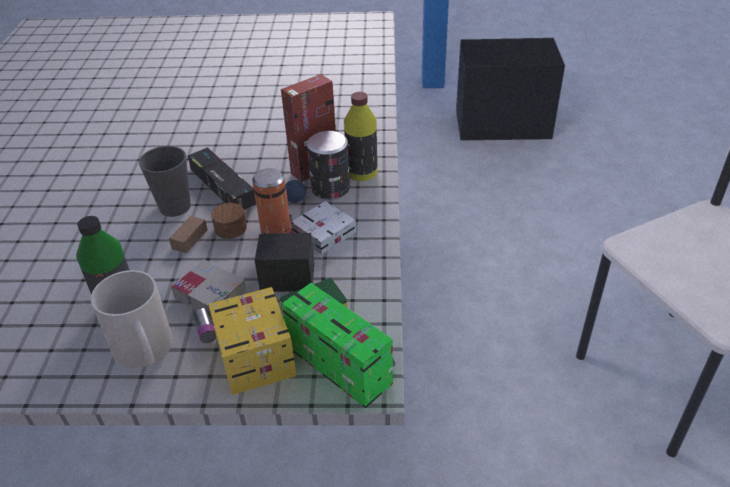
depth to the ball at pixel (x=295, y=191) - 1.3 metres
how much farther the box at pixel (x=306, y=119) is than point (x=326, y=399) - 0.3 metres
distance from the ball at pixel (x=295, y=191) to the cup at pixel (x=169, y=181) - 0.2 metres
